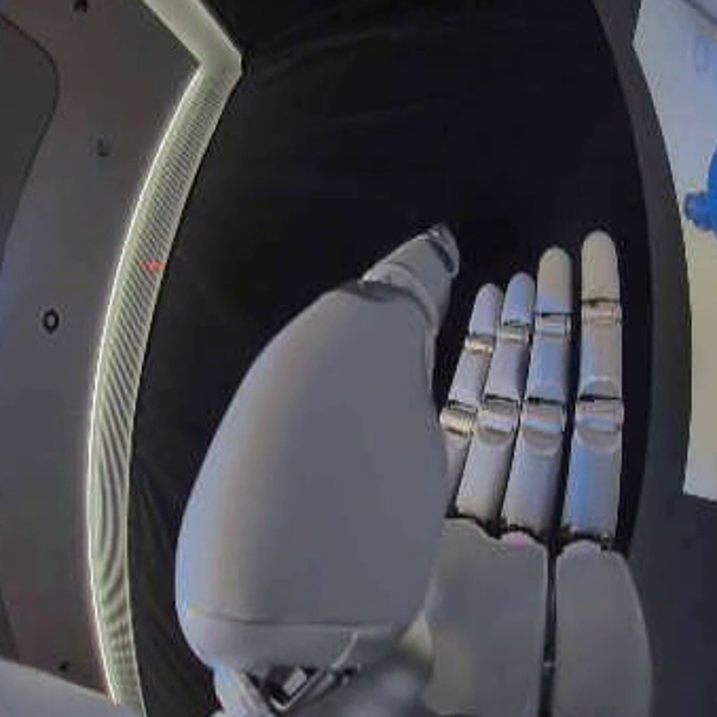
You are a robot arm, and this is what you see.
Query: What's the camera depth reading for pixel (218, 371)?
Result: ~0.743 m
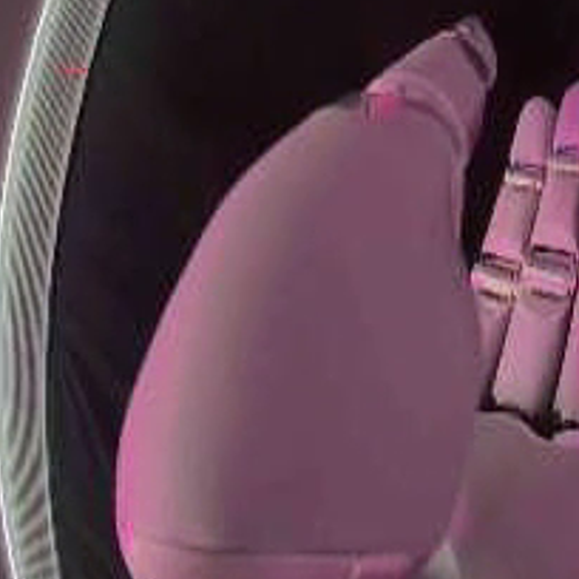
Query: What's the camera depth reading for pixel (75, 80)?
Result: ~1.086 m
